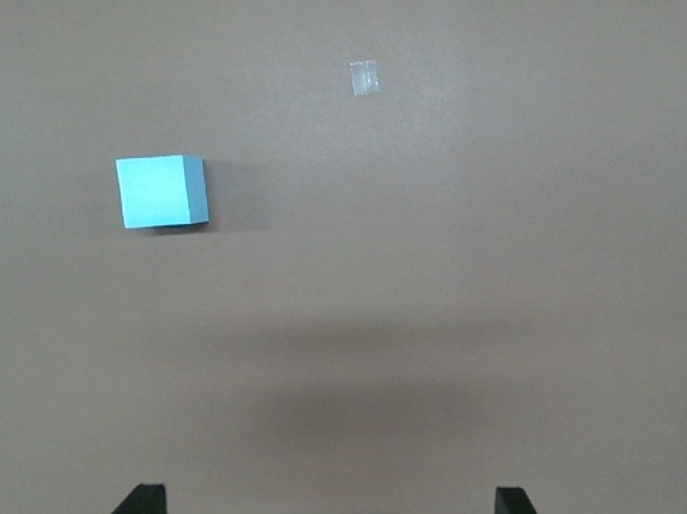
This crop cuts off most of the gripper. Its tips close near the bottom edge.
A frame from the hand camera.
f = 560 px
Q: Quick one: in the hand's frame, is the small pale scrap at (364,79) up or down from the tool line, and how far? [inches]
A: 8.9 inches up relative to the gripper axis.
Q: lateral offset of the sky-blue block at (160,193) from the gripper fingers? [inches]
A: It's 6.9 inches to the left.
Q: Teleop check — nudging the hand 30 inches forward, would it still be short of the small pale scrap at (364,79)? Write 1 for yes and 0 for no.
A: 0
